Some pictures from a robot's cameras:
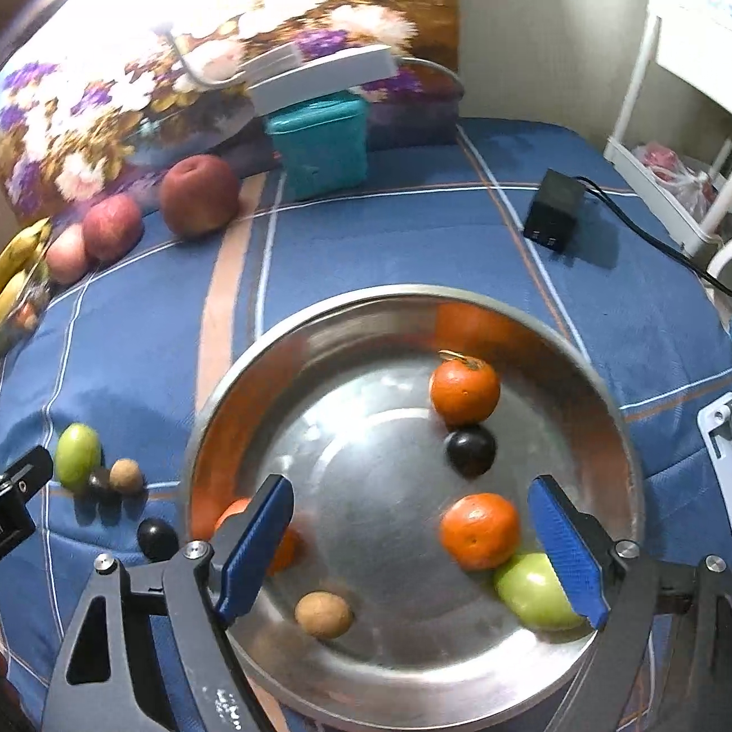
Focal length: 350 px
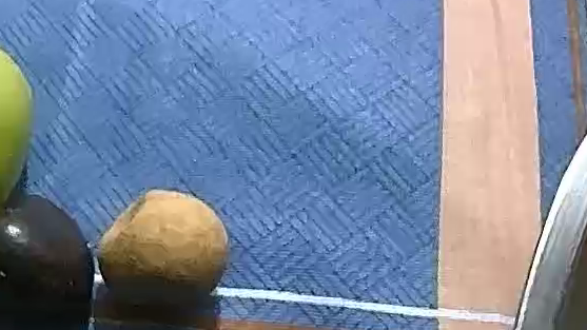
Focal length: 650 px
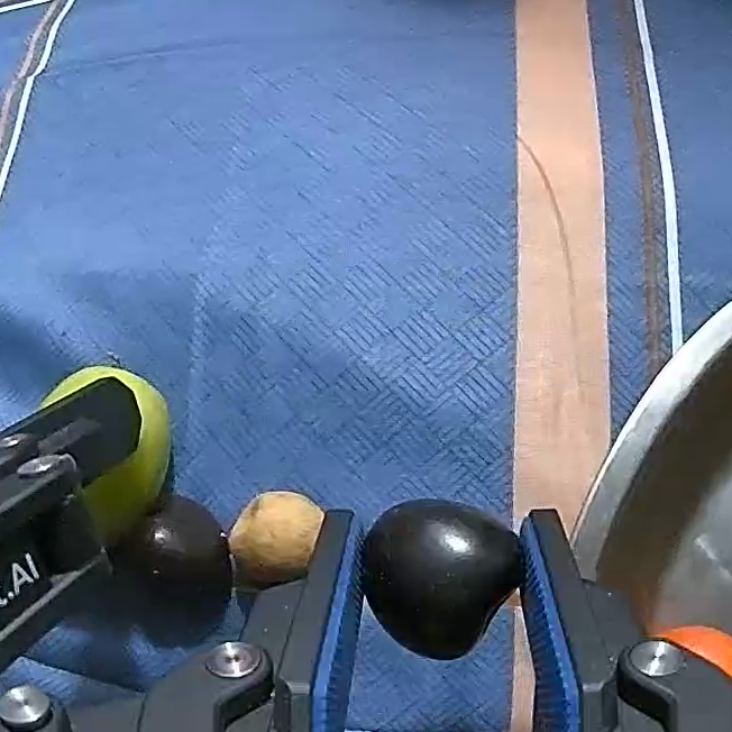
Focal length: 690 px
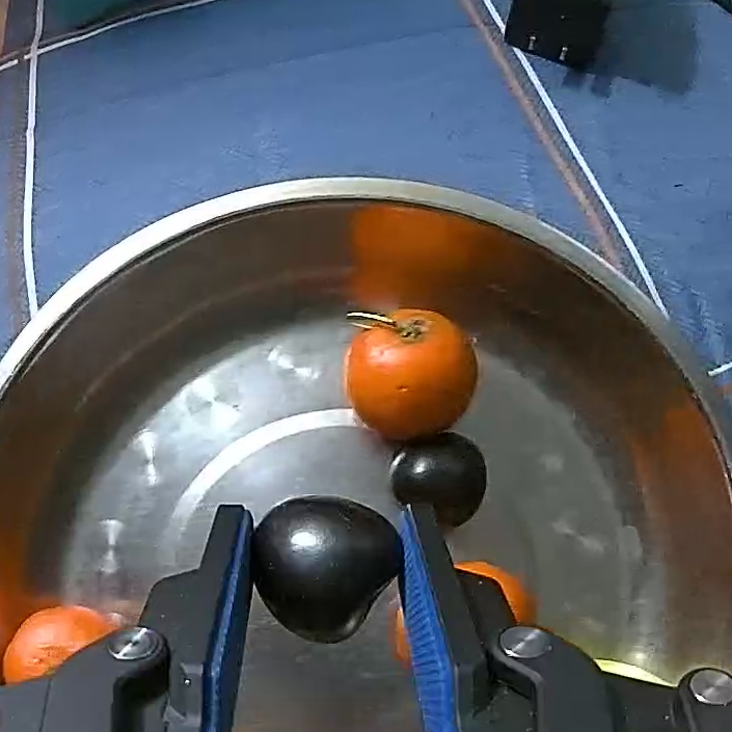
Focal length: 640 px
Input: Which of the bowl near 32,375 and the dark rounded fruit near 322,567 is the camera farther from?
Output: The bowl
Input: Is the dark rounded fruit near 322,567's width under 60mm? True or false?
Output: True
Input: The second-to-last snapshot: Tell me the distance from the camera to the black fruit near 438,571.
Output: 110mm
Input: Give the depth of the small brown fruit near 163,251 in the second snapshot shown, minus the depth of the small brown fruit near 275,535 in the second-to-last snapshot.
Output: -36mm
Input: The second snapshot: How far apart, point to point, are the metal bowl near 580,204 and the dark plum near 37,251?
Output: 104mm
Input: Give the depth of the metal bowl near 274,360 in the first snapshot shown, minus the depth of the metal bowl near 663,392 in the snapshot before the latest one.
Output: 26mm
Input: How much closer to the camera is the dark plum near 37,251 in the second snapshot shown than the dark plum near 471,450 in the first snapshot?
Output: 48mm
